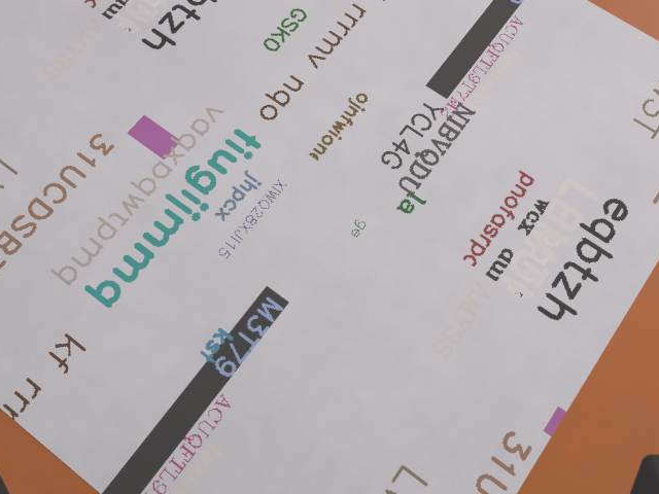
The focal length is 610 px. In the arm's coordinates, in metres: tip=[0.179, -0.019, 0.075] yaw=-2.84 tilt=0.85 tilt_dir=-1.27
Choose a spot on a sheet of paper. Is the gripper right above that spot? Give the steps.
Sheet of paper: pixel (304, 228)
Spot straight below the gripper: (336, 469)
Offset right in the image ~ -0.011 m
Offset up in the image ~ 0.067 m
Image right, in the arm's axes = (cos(yaw), sin(yaw)) = (cos(-2.84), sin(-2.84)) = (-0.955, -0.297)
Image up, in the arm's axes = (-sin(yaw), cos(yaw)) = (0.297, -0.955)
Move = offset right * image right + offset up * image up = -0.011 * (-0.955, -0.297) + 0.067 * (0.297, -0.955) = (0.030, -0.061) m
New position = tip + move = (0.179, -0.019) + (0.030, -0.061) = (0.209, -0.080) m
Distance to move = sqrt(0.030**2 + (-0.061)**2) = 0.068 m
Lined up (within 0.02 m)? 0.068 >= 0.02, so no
